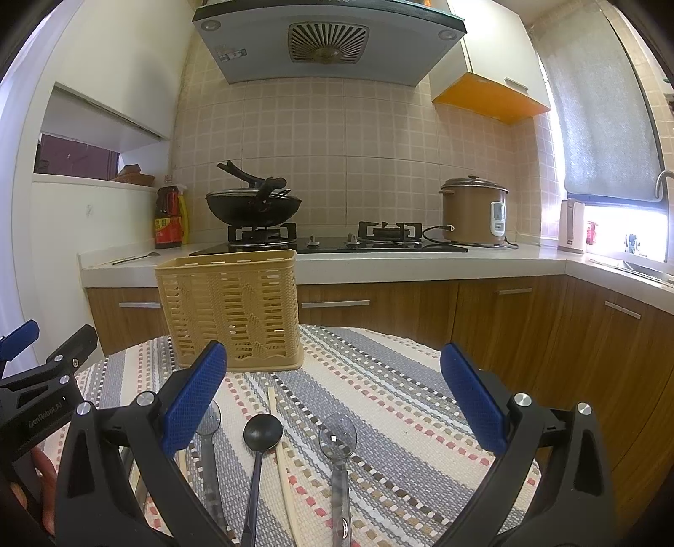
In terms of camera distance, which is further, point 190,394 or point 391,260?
point 391,260

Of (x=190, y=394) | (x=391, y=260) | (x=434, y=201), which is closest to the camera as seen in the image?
(x=190, y=394)

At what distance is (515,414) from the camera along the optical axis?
0.055m

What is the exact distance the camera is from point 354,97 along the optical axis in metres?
0.970

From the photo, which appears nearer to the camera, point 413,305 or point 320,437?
point 320,437

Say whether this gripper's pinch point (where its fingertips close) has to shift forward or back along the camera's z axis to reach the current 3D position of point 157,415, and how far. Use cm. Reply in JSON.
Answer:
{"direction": "back", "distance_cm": 7.3}

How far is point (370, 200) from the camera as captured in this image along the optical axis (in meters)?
1.078

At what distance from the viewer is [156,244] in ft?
2.765

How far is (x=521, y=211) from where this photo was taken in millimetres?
1119

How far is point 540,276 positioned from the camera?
59.4 centimetres

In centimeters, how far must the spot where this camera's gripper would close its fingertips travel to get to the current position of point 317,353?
24.4

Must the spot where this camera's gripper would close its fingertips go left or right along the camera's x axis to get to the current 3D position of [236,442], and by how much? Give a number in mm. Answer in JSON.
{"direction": "left", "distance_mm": 93}

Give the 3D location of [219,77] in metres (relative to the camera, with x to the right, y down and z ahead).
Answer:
(-0.544, -0.928, 0.871)

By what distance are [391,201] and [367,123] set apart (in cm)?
37.6

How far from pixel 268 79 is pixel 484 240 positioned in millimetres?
1133

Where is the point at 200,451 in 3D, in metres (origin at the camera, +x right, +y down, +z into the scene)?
(-0.124, 0.163, 0.173)

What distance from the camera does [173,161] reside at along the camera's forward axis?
938 mm

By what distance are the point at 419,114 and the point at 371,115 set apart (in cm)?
24.3

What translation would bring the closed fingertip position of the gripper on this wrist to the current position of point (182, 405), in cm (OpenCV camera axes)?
(-5.0, 0.6, -6.4)

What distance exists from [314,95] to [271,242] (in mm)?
742

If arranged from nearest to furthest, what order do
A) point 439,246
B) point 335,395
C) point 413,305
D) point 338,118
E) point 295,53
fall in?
point 335,395, point 413,305, point 439,246, point 295,53, point 338,118

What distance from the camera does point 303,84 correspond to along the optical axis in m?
0.933

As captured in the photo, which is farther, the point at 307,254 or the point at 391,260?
the point at 307,254

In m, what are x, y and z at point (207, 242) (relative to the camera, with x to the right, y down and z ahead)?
(-0.554, -0.139, 1.026)

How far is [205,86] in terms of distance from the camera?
0.872 metres

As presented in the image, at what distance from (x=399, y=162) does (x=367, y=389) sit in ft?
3.376

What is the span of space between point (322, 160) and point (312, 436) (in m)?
1.032
